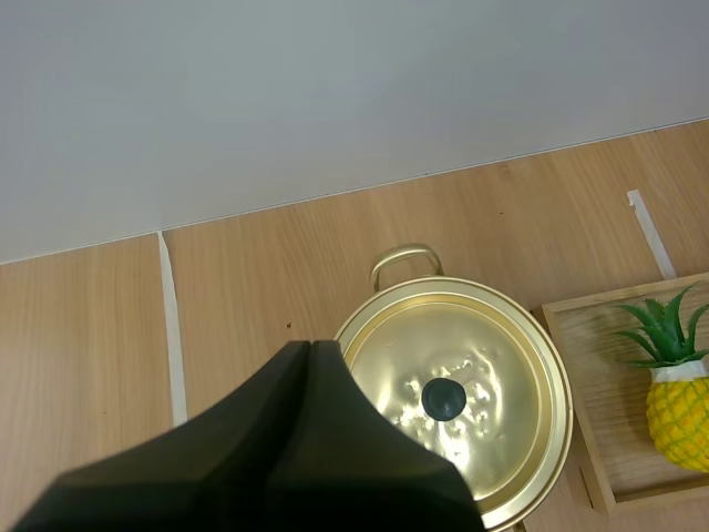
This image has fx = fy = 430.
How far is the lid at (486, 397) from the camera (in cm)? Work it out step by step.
Physical size ≈ 16.6 cm
Opposite edges: (385, 288), (558, 474)
Size in pixels = √((558 − 385)² + (474 − 288)²) = 254 px
Depth = focal length × physical size ÷ size in pixels = 430 × 16.6 ÷ 254 = 28.1 cm
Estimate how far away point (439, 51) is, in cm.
26.6
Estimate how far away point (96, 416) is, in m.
0.371
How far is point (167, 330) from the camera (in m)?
0.391
